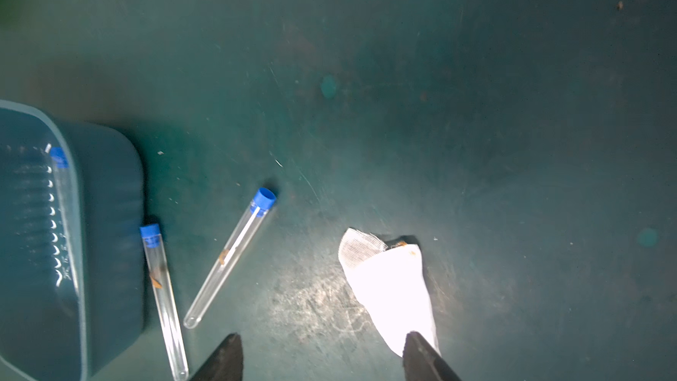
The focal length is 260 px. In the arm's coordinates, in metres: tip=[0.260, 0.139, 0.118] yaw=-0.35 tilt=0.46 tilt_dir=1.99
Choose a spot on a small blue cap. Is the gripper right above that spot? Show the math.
Small blue cap: pixel (263, 200)
Spot straight below the gripper: (370, 258)
Gap right in the image ~ -0.087 m
Gap up in the image ~ 0.037 m
Image right, in the arm's axes = (cos(yaw), sin(yaw)) = (cos(-0.35), sin(-0.35)) = (0.939, -0.343)
Image up, in the arm's axes = (-sin(yaw), cos(yaw)) = (0.343, 0.939)
Move = gap right * image right + gap up * image up = -0.087 * (0.939, -0.343) + 0.037 * (0.343, 0.939) = (-0.069, 0.065) m
New position = tip + move = (0.260, 0.139) + (-0.069, 0.065) = (0.191, 0.204) m
Distance to move = sqrt((-0.069)**2 + 0.065**2) = 0.095 m
Lined up (within 0.02 m)? 0.095 >= 0.02, so no
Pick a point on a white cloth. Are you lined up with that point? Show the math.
White cloth: pixel (383, 273)
Spot straight below the gripper: (370, 258)
Gap right in the image ~ 0.009 m
Gap up in the image ~ -0.008 m
Image right, in the arm's axes = (cos(yaw), sin(yaw)) = (cos(-0.35), sin(-0.35)) = (0.939, -0.343)
Image up, in the arm's axes = (-sin(yaw), cos(yaw)) = (0.343, 0.939)
Move = gap right * image right + gap up * image up = 0.009 * (0.939, -0.343) + (-0.008) * (0.343, 0.939) = (0.006, -0.011) m
New position = tip + move = (0.260, 0.139) + (0.006, -0.011) = (0.266, 0.128) m
Distance to move = sqrt(0.006**2 + (-0.011)**2) = 0.013 m
Lined up (within 0.02 m)? 0.013 < 0.02, so yes
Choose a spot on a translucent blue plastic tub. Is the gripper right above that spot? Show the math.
Translucent blue plastic tub: pixel (49, 177)
Spot straight below the gripper: (370, 258)
Gap right in the image ~ -0.361 m
Gap up in the image ~ 0.048 m
Image right, in the arm's axes = (cos(yaw), sin(yaw)) = (cos(-0.35), sin(-0.35)) = (0.939, -0.343)
Image up, in the arm's axes = (-sin(yaw), cos(yaw)) = (0.343, 0.939)
Move = gap right * image right + gap up * image up = -0.361 * (0.939, -0.343) + 0.048 * (0.343, 0.939) = (-0.323, 0.169) m
New position = tip + move = (0.260, 0.139) + (-0.323, 0.169) = (-0.063, 0.308) m
Distance to move = sqrt((-0.323)**2 + 0.169**2) = 0.365 m
Lined up (within 0.02 m)? 0.365 >= 0.02, so no
